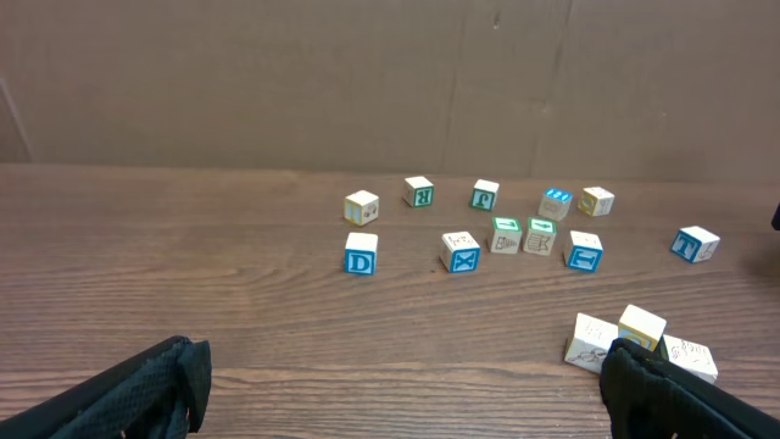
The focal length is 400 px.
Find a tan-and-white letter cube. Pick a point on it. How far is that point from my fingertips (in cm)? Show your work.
Where the fingertips would meet: at (387, 360), depth ≈ 9.5 cm
Tan-and-white letter cube: at (594, 335), depth ≈ 29.9 cm
Ahead = object depth - fingertip depth = 29.9 - 9.5 = 20.4 cm
Right of the fingertips ≈ 15.5 cm
Down from the fingertips ≈ 5.4 cm
Distance = √(ahead² + right² + down²) = √(20.4² + 15.5² + 5.4²) = 26.2 cm
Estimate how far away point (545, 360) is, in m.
0.314
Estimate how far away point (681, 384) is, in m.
0.070
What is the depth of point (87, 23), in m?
0.516
